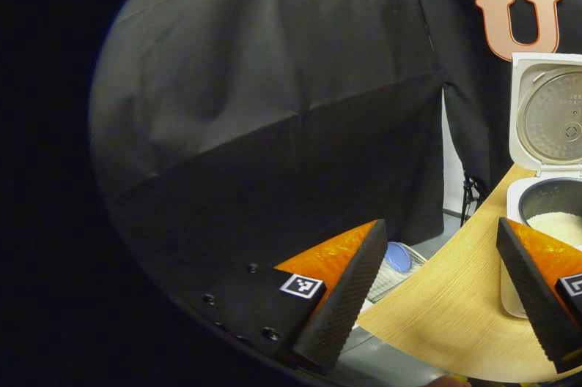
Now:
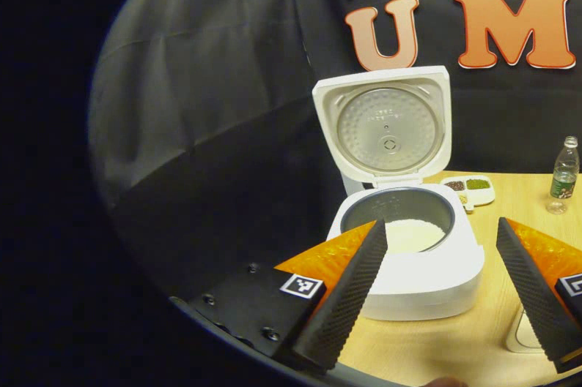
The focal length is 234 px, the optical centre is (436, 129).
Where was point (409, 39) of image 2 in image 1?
[551, 30]
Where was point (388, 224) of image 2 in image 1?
[540, 215]
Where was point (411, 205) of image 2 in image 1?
[570, 198]
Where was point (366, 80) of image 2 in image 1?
[569, 61]
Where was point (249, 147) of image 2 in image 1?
[368, 120]
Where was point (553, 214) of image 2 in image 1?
out of view
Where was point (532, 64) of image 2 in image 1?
out of view
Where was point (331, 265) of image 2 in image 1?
on the gripper
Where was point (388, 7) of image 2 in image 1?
out of view
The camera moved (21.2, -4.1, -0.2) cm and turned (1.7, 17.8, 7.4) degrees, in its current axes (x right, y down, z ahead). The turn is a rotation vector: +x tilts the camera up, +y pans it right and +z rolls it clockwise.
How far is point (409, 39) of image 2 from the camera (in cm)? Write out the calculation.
Match in image 1: (551, 30)
Lens distortion: too large to triangulate
Depth by eye ~ 74.9 cm
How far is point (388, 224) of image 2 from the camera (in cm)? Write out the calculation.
Match in image 1: (540, 215)
Lens distortion: too large to triangulate
Depth by eye ~ 49.0 cm
